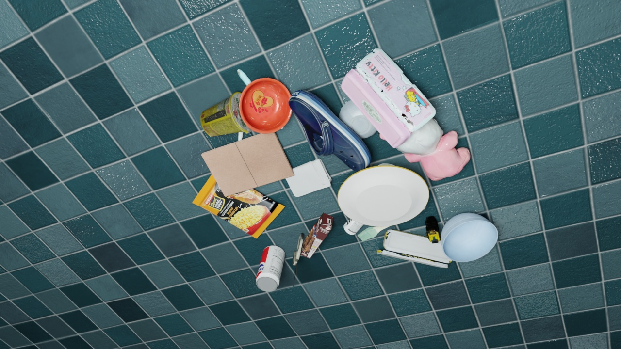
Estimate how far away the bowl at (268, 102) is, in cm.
105.8
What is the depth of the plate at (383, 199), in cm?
112.5
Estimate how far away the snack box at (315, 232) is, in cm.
130.3
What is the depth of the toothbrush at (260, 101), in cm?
108.6
